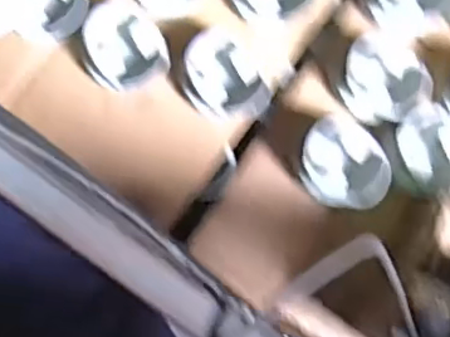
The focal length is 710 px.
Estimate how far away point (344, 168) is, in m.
0.653
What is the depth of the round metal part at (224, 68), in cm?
68.8
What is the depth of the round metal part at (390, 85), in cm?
68.6
